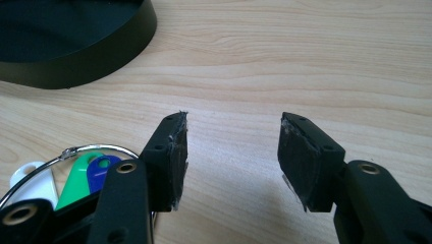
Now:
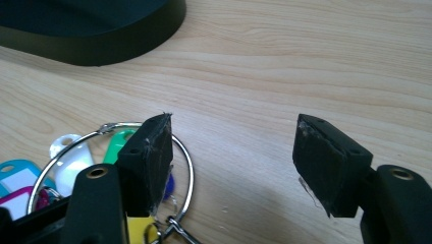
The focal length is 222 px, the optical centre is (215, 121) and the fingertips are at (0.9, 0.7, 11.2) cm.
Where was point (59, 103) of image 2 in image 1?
[26, 129]
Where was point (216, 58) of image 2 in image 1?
[185, 71]
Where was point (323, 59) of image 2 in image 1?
[293, 63]
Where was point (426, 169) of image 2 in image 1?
[399, 172]
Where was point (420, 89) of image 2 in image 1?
[392, 87]
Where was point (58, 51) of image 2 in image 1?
[30, 76]
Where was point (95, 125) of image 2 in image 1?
[60, 150]
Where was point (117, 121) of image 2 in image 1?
[83, 144]
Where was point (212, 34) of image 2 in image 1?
[182, 46]
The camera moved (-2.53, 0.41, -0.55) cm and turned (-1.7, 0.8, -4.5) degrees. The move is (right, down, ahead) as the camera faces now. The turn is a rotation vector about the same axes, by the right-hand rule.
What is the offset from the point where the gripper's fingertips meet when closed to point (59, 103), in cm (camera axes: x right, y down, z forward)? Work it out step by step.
Match in image 1: (26, 129)
Lens distortion: small
Without the rotation = (26, 129) rotated by (1.7, -0.8, 4.5) degrees = (21, 107)
Parallax in x = 21 - 59 = -38 px
Pixels from centre = 21 - 215 = -194 px
Depth = (focal length · move right - pixels from centre · move ahead) / parallax = (222 · (-2.53) - (-194) · (-0.55)) / (-38) = (-561.66 - 106.7) / (-38) = -668.36 / (-38) = 17.6 cm
Right of the camera ≈ -12.5 cm
Down from the camera ≈ -1.5 cm
Offset = (right, down, depth) - fingertips = (-12.5, -1.5, 17.6) - (0.9, 0.7, 11.2) = (-13.4, -2.2, 6.4) cm
Between the fingers? no
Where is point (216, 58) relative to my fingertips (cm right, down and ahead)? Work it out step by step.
Match in image 1: (185, 71)
Lens distortion: small
Without the rotation = (185, 71) rotated by (1.7, -0.8, 4.5) degrees = (186, 62)
Parallax in x = 186 - 216 = -30 px
Pixels from centre = 186 - 215 = -29 px
Depth = (focal length · move right - pixels from centre · move ahead) / parallax = (222 · (-2.53) - (-29) · (-0.55)) / (-30) = (-561.66 - 15.95) / (-30) = -577.61 / (-30) = 19.3 cm
Right of the camera = (x - centre x) · depth / focal length = (216 - 215) · 19.3 / 222 = 0.1 cm
Down from the camera = (y - centre y) · depth / focal length = (58 - 121) · 19.3 / 222 = -5.5 cm
Offset = (right, down, depth) - fingertips = (0.1, -5.5, 19.3) - (0.9, 0.7, 11.2) = (-0.8, -6.2, 8.1) cm
Between the fingers? no
